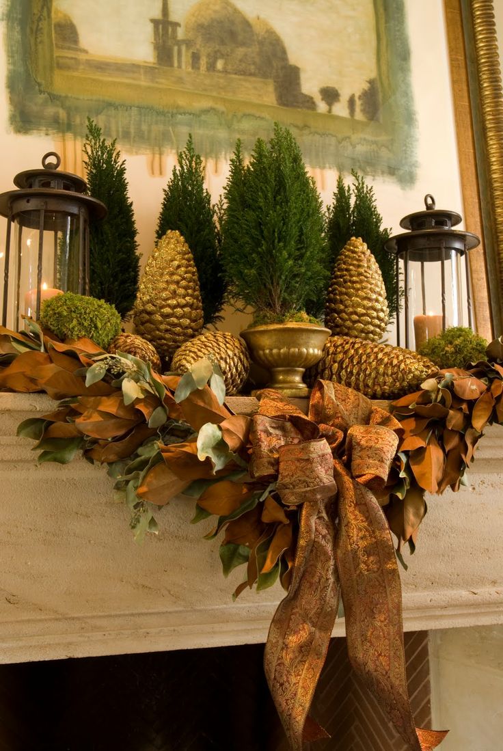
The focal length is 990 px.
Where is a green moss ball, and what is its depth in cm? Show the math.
Pixel: (80, 318)
Edges: (40, 309), (120, 326)
Span in the image = √((120 − 40)² + (326 − 309)²) = 82 px
Physical span ≈ 15.1 cm
Distance from the camera = focal length × physical span / span in the image = 990 × 15.1 / 82 = 182.3 cm
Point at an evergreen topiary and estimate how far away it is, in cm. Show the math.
Pixel: (112, 227)
Edges: (91, 119), (122, 316)
Span in the image = √((122 − 91)² + (316 − 119)²) = 199 px
Physical span ≈ 43.4 cm
Distance from the camera = focal length × physical span / span in the image = 990 × 43.4 / 199 = 215.9 cm
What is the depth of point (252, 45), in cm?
241.8
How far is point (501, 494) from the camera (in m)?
2.06
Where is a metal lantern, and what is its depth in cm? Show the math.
Pixel: (431, 273)
Edges: (428, 338), (432, 197)
Span in the image = √((432 − 428)² + (338 − 197)²) = 141 px
Physical span ≈ 32.3 cm
Distance from the camera = focal length × physical span / span in the image = 990 × 32.3 / 141 = 226.8 cm
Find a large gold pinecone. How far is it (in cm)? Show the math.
Pixel: (169, 297)
Edges: (166, 359), (173, 231)
Span in the image = √((173 − 166)² + (359 − 231)²) = 128 px
Physical span ≈ 26.4 cm
Distance from the camera = focal length × physical span / span in the image = 990 × 26.4 / 128 = 204.2 cm
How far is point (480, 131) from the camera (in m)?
2.60
